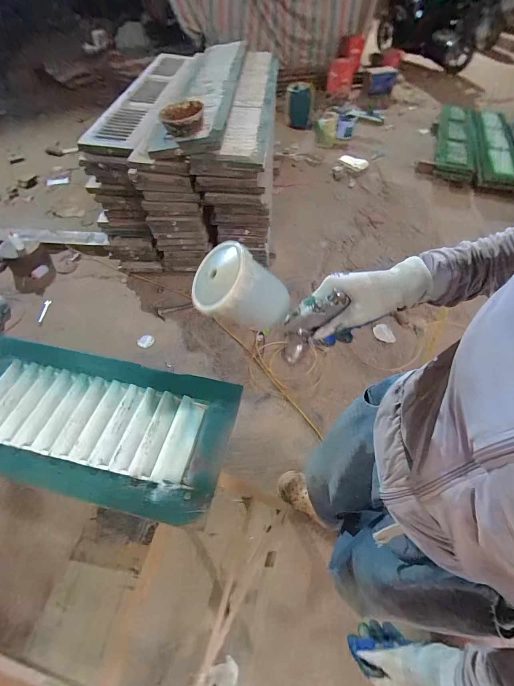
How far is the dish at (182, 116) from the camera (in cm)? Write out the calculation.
Edges: (159, 116), (203, 116)
Real size ≈ 19.4 cm
Size in pixels = 203 − 159 = 44 px
Focal length ≈ 300 px
Distance from the camera = focal length × real size / size in pixels = 300 × 19.4 / 44 = 132.3 cm
